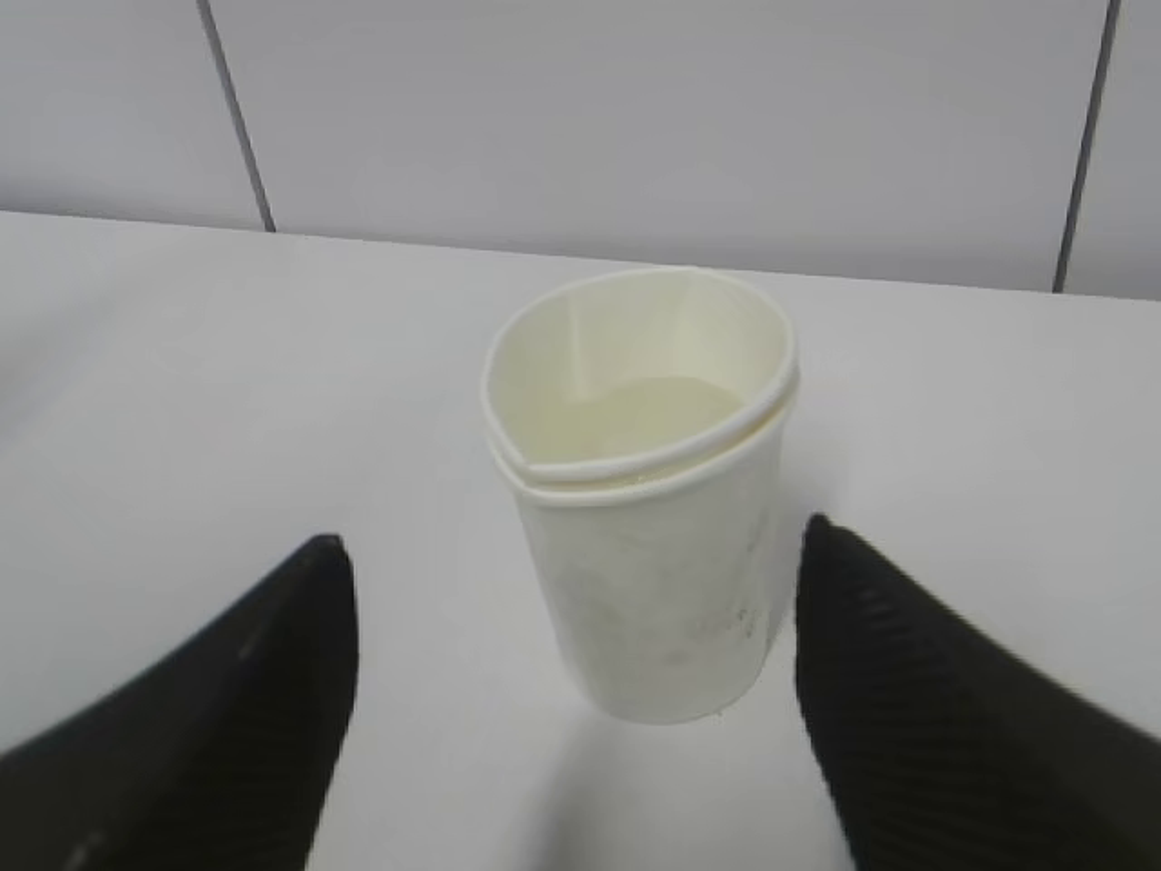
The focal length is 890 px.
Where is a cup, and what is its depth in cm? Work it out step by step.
Position in the image: (639, 391)
Edge pixels: (639, 271), (639, 721)
Size in pixels = 721 − 271 = 450 px
Physical size ≈ 10.8 cm
Depth = focal length × physical size ÷ size in pixels = 890 × 10.8 ÷ 450 = 21.4 cm
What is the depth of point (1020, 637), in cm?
22.1
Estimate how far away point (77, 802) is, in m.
0.064
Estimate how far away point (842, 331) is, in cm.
34.7
